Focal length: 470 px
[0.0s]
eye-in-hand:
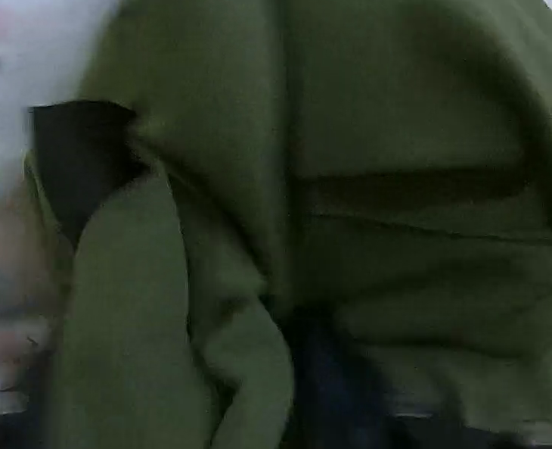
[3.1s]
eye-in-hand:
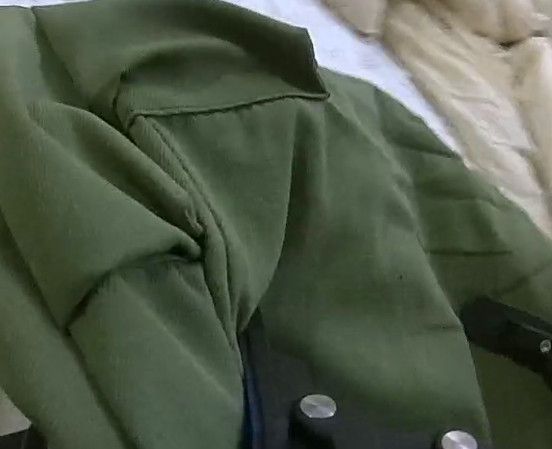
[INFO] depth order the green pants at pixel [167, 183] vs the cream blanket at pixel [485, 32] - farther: the cream blanket
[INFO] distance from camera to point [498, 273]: 0.177 m
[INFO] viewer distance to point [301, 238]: 0.135 m
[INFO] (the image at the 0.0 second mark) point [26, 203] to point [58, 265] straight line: 0.017 m
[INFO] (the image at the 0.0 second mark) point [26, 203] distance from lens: 0.101 m
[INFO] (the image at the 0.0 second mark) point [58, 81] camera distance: 0.109 m
